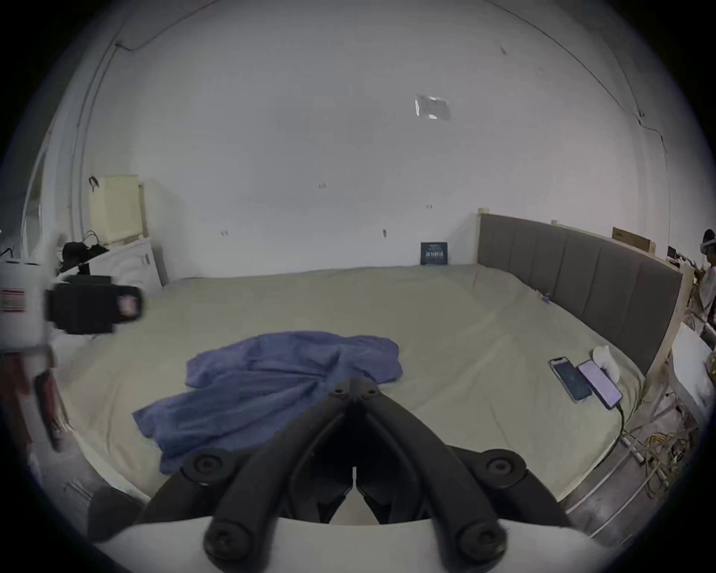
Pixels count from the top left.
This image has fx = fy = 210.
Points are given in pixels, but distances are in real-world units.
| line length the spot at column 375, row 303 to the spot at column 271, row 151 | 102.1 cm |
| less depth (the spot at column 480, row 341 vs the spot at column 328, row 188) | the spot at column 480, row 341 |
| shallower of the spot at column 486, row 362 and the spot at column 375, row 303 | the spot at column 486, row 362 |
